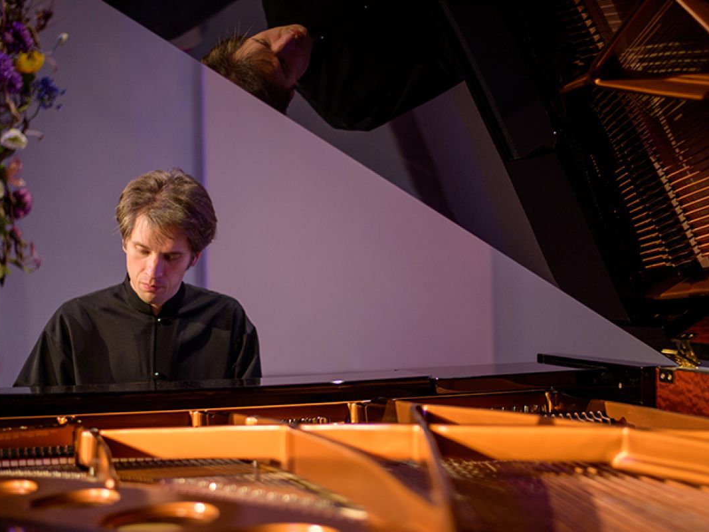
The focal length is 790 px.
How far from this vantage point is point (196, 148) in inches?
165

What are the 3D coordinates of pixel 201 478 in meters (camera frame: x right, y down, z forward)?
(-0.28, 0.38, 1.44)

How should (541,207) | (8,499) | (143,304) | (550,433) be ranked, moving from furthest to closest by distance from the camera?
(143,304) > (541,207) > (550,433) > (8,499)

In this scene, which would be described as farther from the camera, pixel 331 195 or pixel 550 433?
pixel 331 195

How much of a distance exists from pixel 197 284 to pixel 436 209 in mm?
2122

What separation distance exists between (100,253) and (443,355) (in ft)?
6.24

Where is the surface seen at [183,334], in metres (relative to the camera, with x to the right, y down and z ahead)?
(-0.63, 0.25, 2.97)

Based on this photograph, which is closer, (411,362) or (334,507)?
(334,507)

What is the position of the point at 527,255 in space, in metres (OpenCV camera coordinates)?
(0.49, -0.03, 2.25)

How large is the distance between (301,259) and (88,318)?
1572 mm

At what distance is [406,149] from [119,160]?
85.2 inches

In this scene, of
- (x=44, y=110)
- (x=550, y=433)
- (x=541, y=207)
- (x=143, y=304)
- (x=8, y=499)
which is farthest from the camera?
(x=44, y=110)

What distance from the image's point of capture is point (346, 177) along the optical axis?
4379mm

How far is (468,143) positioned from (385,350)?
7.81 ft

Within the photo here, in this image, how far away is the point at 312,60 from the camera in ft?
7.13

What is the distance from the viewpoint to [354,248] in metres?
4.37

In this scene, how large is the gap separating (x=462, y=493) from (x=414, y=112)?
1.21 m

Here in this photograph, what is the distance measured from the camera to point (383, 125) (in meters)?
2.25

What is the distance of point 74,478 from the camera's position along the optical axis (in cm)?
124

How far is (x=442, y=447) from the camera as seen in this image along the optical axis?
147cm

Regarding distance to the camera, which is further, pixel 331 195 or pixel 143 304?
pixel 331 195

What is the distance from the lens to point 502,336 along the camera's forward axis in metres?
4.45

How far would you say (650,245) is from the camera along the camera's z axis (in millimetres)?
1957
